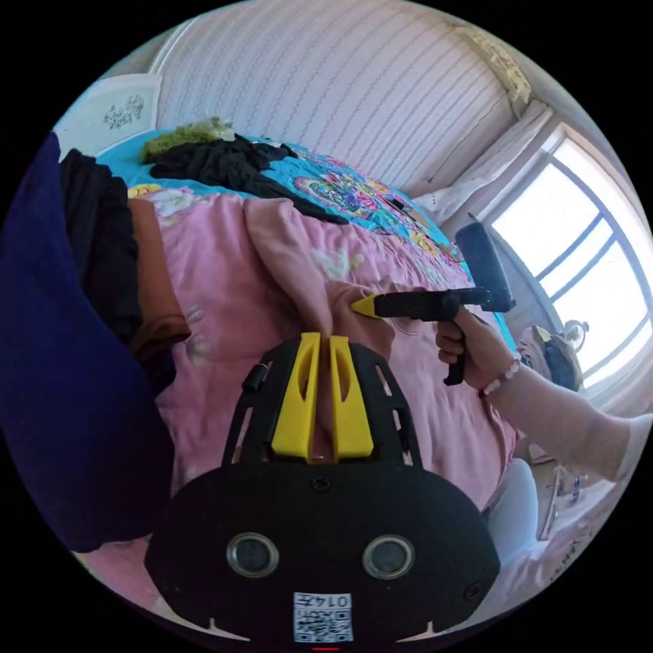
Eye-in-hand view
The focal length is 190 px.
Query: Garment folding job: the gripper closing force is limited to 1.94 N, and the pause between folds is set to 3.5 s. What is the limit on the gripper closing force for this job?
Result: 1.94 N.
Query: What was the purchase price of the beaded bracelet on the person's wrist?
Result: The photo cannot show its price.
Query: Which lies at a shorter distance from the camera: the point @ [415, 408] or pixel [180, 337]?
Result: Pixel [180, 337].
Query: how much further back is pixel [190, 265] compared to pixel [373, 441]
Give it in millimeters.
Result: About 151 mm.
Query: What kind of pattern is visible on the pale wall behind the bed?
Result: The wall has a pattern of repeated narrow stripes.
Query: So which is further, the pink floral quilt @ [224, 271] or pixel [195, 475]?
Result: The pink floral quilt @ [224, 271].
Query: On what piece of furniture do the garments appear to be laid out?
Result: A bed.
